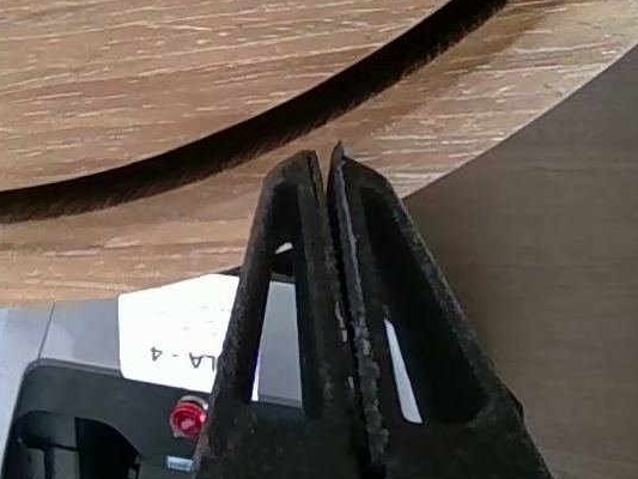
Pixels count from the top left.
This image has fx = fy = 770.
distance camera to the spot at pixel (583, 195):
70.1 cm
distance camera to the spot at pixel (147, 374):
57.8 cm
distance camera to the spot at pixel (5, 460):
65.0 cm
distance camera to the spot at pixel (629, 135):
67.3 cm
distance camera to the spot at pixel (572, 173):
69.5 cm
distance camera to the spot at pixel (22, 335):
59.0 cm
